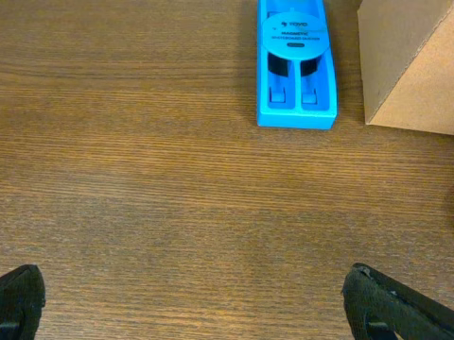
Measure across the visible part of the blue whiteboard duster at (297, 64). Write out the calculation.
Real size ≈ 5.5 cm
Opposite edges: (257, 64), (333, 64)
Apparent size = 333 − 257 = 76 px
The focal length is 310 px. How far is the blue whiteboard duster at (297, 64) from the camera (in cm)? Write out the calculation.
Distance = focal length × real size ÷ apparent size = 310 × 5.5 ÷ 76 = 22.4 cm
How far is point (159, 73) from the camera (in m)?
0.261
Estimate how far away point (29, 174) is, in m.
0.220
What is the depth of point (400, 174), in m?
0.205
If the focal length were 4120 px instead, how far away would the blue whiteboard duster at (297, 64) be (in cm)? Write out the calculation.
Distance = focal length × real size ÷ apparent size = 4120 × 5.5 ÷ 76 = 298.2 cm
